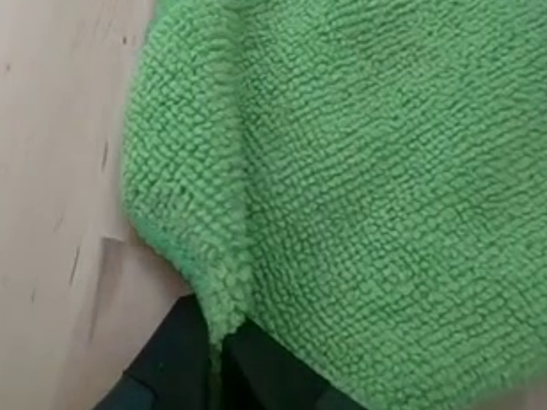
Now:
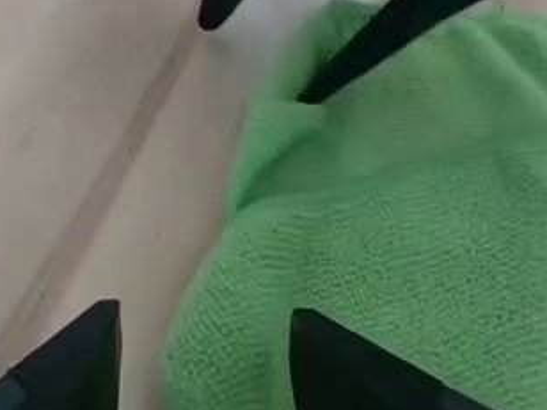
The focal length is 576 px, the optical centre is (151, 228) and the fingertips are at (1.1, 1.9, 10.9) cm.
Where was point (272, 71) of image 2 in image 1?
out of view
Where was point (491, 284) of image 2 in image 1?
[455, 33]
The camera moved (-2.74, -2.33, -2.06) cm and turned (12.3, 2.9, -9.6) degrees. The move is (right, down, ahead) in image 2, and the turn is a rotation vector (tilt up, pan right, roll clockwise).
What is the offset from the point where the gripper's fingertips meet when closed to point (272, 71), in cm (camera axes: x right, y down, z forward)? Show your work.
Same point in image 1: out of view, so can't triangulate
Depth by eye ≈ 17.0 cm
Right of the camera = (x - centre x) · depth / focal length = (272 - 151) · 17.0 / 576 = 3.6 cm
Down from the camera = (y - centre y) · depth / focal length = (71 - 228) · 17.0 / 576 = -4.6 cm
Offset = (right, down, depth) - fingertips = (3.6, -4.6, 17.0) - (1.1, 1.9, 10.9) = (2.5, -6.5, 6.1) cm
Would the fingertips close on that exact spot? no
